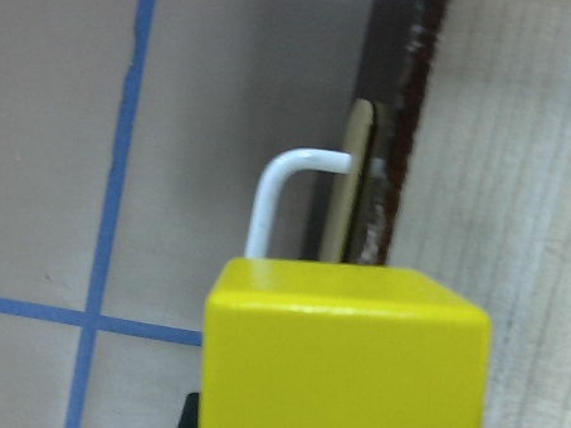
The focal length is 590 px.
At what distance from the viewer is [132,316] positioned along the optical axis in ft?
1.238

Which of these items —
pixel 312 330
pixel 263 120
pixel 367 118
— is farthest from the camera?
pixel 263 120

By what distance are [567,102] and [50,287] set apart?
30.7 cm

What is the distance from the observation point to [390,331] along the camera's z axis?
0.111m

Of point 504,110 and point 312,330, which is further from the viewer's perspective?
point 504,110

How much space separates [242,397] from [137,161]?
276 mm

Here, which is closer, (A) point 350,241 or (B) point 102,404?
(A) point 350,241

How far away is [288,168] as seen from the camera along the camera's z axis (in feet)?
0.698

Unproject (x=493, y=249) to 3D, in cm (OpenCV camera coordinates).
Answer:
(9.0, 1.6, 25.6)

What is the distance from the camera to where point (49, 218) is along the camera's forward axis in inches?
14.31

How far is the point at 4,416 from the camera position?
378 mm

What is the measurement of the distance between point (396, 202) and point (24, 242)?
269mm

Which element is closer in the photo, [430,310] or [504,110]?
[430,310]

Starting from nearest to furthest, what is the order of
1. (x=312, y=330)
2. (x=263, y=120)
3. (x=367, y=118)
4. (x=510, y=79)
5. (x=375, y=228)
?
(x=312, y=330) → (x=375, y=228) → (x=367, y=118) → (x=510, y=79) → (x=263, y=120)

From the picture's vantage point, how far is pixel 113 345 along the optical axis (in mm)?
379

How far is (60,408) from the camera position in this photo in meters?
0.381

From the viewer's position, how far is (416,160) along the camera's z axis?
0.249 metres

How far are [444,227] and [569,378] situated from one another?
9.2 cm

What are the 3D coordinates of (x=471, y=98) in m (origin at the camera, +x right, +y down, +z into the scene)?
(0.076, -0.047, 0.246)

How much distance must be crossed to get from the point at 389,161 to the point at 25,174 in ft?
0.859

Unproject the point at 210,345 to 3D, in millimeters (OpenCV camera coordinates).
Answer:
(-14, 25, 110)

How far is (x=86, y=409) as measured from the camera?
1.256ft
